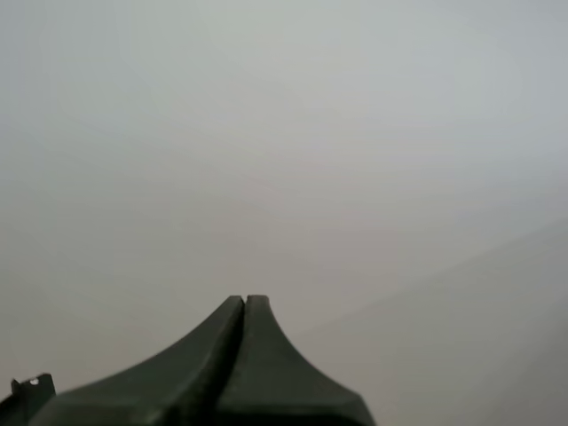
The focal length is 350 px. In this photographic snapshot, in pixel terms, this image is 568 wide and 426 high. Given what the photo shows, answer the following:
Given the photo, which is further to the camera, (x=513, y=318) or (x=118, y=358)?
(x=118, y=358)

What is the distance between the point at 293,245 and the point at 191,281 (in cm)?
15.5

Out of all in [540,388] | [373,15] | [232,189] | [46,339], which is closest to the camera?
[373,15]

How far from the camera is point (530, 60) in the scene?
1.220ft

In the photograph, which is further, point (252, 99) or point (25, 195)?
point (25, 195)

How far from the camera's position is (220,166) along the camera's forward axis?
0.43 m

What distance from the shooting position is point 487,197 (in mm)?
412

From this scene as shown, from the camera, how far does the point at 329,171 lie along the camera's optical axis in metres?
0.42

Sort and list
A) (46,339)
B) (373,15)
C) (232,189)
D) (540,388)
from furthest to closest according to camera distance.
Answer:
(46,339), (540,388), (232,189), (373,15)

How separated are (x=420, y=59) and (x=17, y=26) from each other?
474 millimetres

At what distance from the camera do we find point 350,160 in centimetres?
41.4

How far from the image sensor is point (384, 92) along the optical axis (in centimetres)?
39.1

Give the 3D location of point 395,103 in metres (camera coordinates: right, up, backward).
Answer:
(0.125, 0.130, -0.393)

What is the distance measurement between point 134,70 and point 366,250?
0.36 meters

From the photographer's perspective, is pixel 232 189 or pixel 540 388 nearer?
pixel 232 189

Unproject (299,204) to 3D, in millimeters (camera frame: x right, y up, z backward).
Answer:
(17, 15, -434)

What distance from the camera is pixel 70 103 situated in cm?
42.5

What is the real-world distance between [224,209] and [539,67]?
39.4 centimetres

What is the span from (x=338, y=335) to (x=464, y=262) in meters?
0.19

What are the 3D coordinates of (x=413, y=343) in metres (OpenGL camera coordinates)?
(0.176, -0.176, -0.475)

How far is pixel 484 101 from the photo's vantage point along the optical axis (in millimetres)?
385

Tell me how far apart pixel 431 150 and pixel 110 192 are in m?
0.41

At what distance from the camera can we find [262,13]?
38.2 cm
